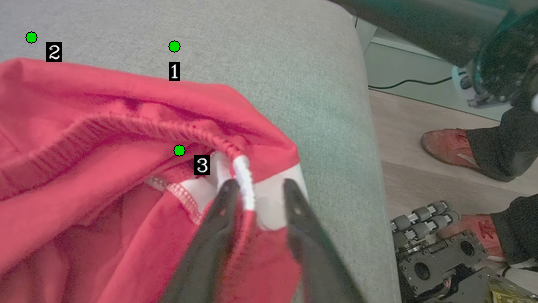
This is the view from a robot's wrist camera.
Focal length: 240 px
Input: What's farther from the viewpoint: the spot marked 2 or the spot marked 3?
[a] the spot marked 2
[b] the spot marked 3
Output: [a]
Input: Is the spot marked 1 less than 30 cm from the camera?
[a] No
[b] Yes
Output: [b]
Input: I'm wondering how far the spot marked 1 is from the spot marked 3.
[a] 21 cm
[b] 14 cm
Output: [b]
